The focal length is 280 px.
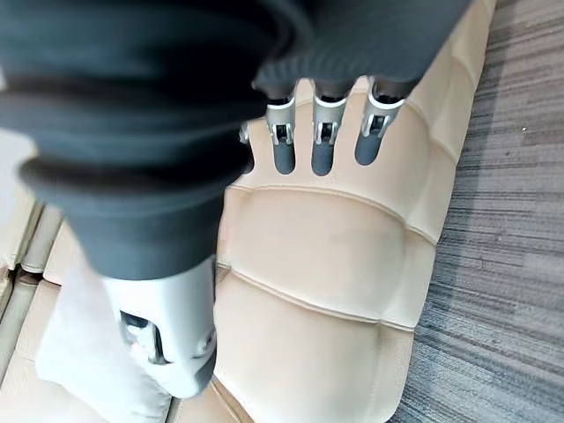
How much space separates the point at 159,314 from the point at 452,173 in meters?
0.691

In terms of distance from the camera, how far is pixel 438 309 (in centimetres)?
61.4

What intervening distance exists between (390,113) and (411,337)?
1.747ft

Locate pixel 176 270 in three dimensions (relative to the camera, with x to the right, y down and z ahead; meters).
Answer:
(-0.020, 0.010, 0.060)

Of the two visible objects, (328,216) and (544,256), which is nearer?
(328,216)

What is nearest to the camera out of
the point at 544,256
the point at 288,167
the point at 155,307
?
the point at 155,307

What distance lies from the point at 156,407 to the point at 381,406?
1.393 ft

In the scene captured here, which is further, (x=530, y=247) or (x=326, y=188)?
(x=530, y=247)

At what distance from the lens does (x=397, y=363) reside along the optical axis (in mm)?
491

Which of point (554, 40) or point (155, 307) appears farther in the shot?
point (554, 40)

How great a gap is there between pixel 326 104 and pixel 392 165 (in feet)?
1.199

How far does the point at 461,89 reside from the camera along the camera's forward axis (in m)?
0.581

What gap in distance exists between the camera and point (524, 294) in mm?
520

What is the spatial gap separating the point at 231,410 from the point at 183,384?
458mm

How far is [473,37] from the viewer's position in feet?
2.029

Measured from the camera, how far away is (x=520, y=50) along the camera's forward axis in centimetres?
63.5

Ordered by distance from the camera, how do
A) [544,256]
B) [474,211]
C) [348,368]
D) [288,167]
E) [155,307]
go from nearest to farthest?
[155,307], [288,167], [348,368], [544,256], [474,211]

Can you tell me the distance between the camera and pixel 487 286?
0.565m

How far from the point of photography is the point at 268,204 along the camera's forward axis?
0.532 meters

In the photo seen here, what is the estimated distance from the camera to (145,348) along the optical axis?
0.075 metres

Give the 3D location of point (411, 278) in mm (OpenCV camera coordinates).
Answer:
(252, 98, 496)

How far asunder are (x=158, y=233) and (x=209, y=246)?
0.015 meters

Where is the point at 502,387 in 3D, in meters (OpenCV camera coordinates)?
(0.428, 0.300, 0.504)
